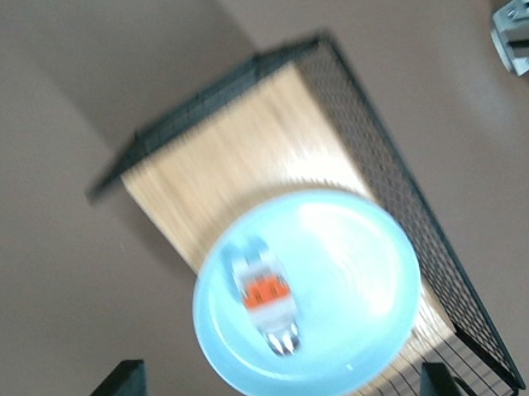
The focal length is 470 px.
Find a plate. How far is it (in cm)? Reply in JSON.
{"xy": [346, 260], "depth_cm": 38.9}
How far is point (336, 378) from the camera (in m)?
0.406
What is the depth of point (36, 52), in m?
0.430
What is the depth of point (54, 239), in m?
0.477
